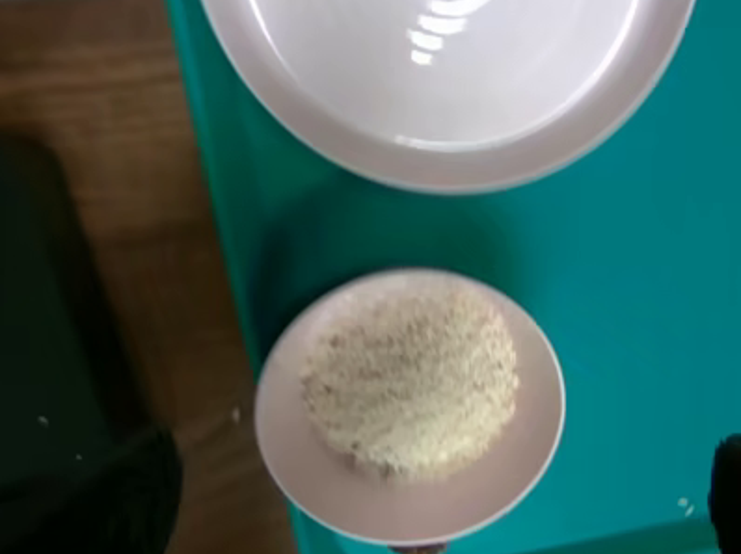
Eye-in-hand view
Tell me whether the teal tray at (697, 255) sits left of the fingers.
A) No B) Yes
A
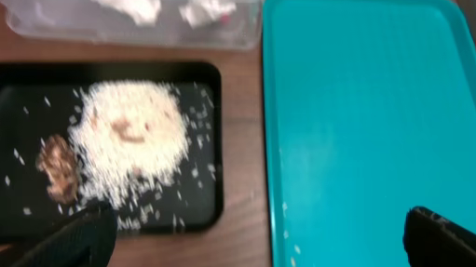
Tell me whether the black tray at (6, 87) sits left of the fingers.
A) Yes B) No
A
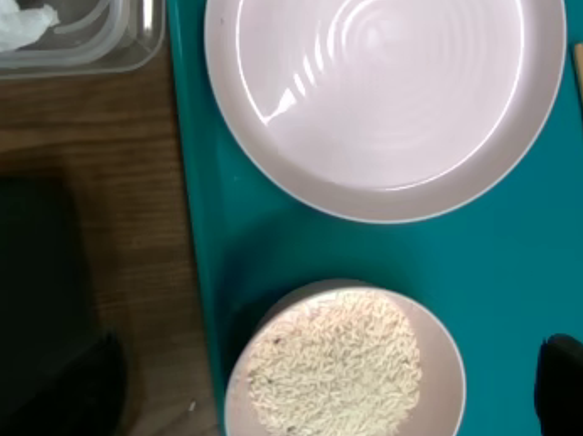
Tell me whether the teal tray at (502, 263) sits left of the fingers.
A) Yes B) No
B
